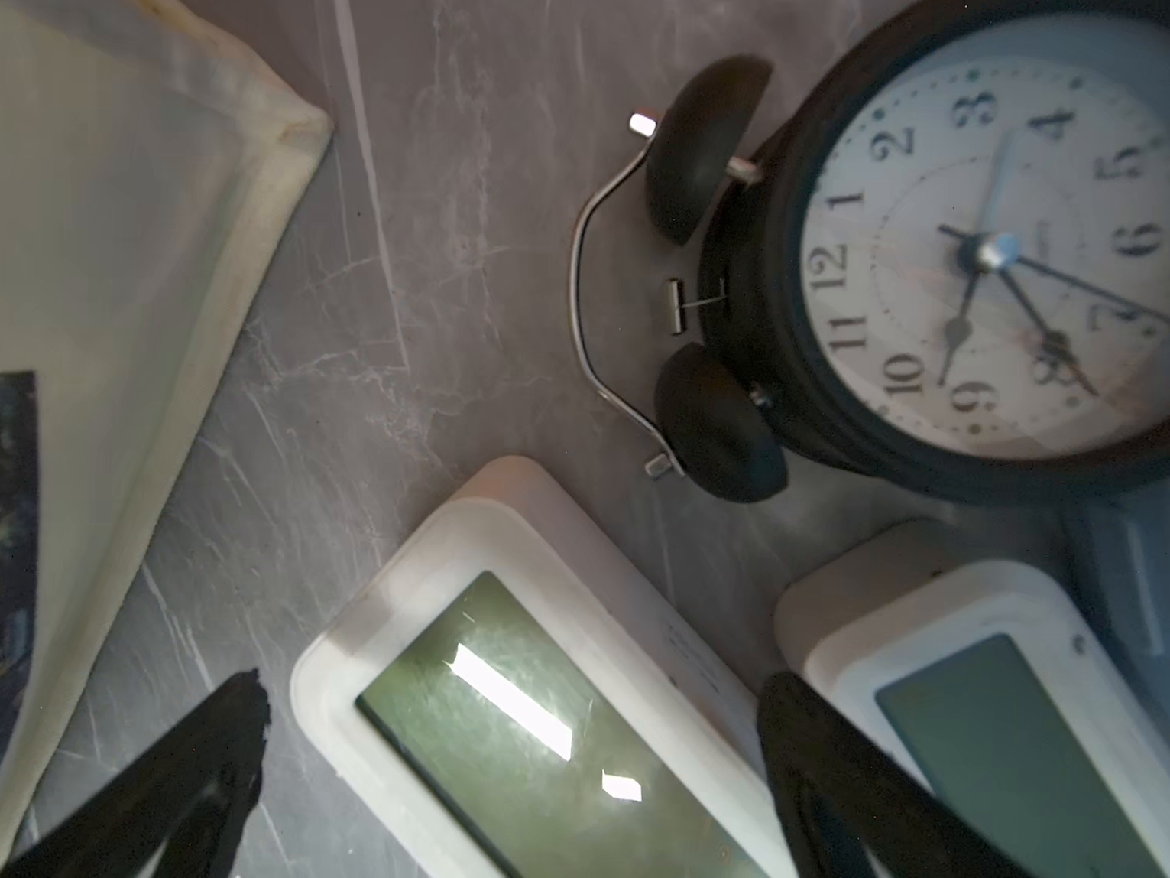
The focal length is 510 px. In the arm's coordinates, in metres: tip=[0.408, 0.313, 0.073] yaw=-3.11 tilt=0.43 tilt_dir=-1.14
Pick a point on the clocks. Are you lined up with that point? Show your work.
Clocks: pixel (508, 677)
Where the gripper would land: (525, 671)
Offset right in the picture ≈ -0.004 m
Offset up in the picture ≈ -0.001 m
Picture right, in the arm's axes = (cos(yaw), sin(yaw)) = (cos(-3.11), sin(-3.11)) = (-1.000, -0.032)
Picture up, in the arm's axes = (-sin(yaw), cos(yaw)) = (0.032, -1.000)
Move = offset right × picture right + offset up × picture up = -0.004 × (-1.000, -0.032) + (-0.001) × (0.032, -1.000) = (0.004, 0.001) m
Target = tip + move = (0.408, 0.313) + (0.004, 0.001) = (0.412, 0.314) m
Distance to move = √(0.004² + 0.001²) = 0.004 m
Lined up (within 0.02 m)? 0.004 < 0.02, so yes
